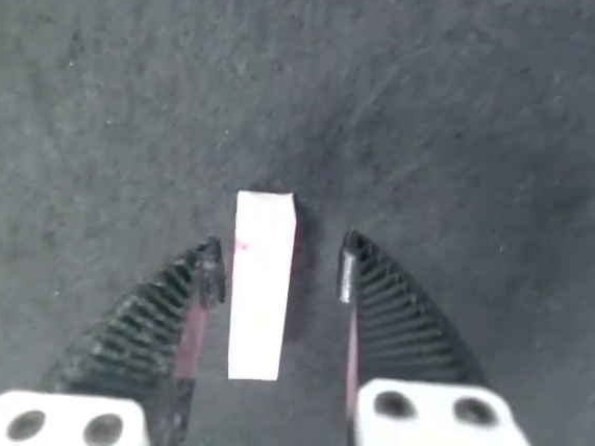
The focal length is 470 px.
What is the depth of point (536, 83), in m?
0.131
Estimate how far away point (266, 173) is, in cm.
13.9
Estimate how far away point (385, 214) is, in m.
0.145
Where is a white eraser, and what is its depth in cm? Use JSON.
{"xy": [259, 285], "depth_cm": 12.7}
